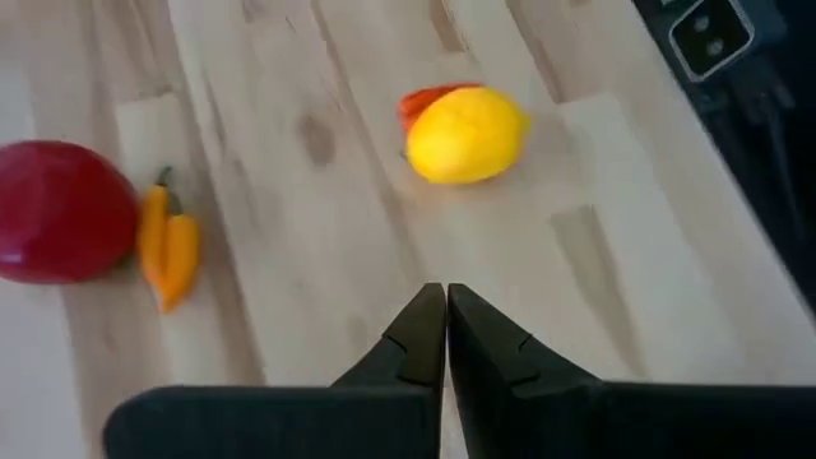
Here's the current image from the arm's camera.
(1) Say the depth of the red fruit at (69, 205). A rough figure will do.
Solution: Approximately 7 in
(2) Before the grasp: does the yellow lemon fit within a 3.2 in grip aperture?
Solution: Yes
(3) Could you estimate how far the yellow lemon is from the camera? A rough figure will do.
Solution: Approximately 8 in
